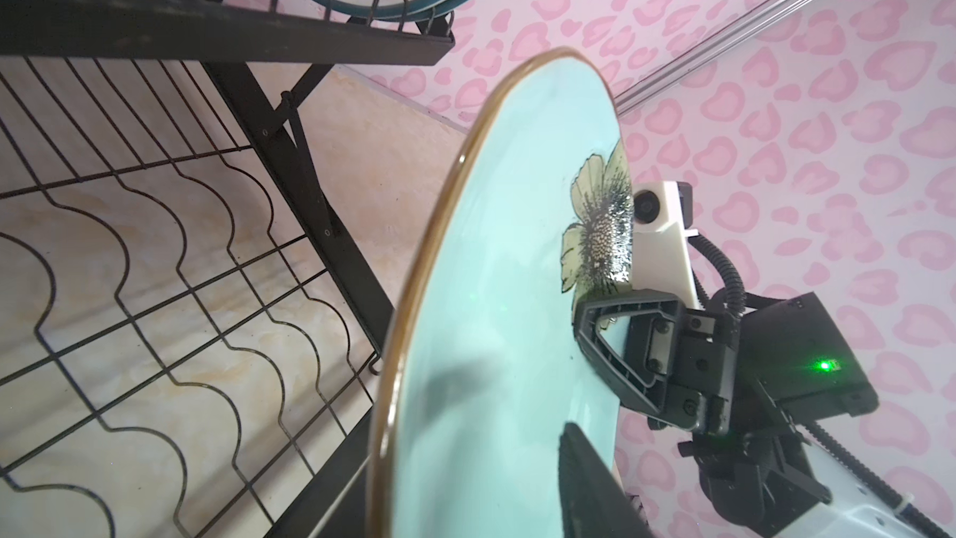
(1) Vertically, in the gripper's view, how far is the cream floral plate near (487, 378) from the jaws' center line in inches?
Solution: 0.2 inches up
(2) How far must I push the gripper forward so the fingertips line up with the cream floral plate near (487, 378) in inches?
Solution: 0.6 inches
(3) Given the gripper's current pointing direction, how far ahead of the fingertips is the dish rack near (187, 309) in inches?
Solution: 5.8 inches
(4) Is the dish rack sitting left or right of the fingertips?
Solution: left
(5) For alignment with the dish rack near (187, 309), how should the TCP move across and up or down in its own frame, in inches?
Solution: 8.5 inches left, then 2.9 inches down
